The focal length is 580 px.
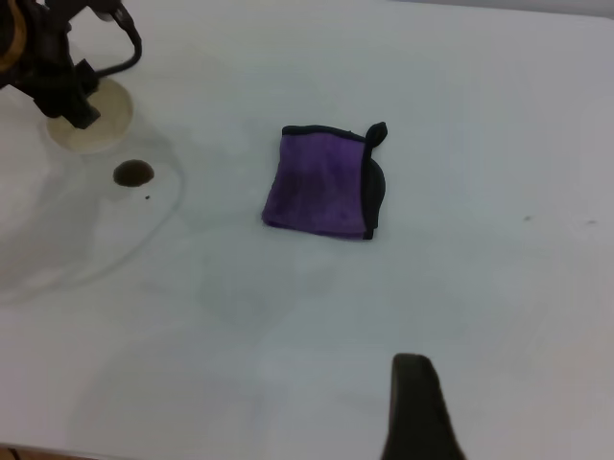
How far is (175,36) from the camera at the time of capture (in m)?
0.702

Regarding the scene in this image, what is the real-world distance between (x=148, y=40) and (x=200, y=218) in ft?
0.878

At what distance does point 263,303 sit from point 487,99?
34.3 centimetres

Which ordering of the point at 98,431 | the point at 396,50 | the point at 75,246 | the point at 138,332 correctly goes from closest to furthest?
the point at 98,431
the point at 138,332
the point at 75,246
the point at 396,50

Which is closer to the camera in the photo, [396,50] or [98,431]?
[98,431]

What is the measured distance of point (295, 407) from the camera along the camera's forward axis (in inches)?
18.45

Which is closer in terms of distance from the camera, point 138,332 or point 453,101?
point 138,332

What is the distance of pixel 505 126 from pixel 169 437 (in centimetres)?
45.3

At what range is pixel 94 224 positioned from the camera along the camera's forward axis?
0.563 m

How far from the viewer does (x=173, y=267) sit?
53.8 centimetres

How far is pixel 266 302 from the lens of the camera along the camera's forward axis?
518 mm

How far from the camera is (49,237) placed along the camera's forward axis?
55.6 cm

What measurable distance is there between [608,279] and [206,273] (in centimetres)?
36.1

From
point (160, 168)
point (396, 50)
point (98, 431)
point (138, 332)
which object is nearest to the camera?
point (98, 431)

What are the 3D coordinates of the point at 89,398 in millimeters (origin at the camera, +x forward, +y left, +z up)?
(474, 171, -132)

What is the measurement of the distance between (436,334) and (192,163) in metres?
0.296

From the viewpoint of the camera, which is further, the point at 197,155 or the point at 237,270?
the point at 197,155

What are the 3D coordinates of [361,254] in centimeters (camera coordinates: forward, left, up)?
(54.3, -5.5, -1.8)

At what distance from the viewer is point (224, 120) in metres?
0.633

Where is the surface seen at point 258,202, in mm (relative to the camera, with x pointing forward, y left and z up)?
(575, 43, 32)

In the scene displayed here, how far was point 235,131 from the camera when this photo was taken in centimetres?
62.3

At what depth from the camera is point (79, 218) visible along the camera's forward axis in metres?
0.567

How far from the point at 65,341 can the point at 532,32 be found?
2.022 feet
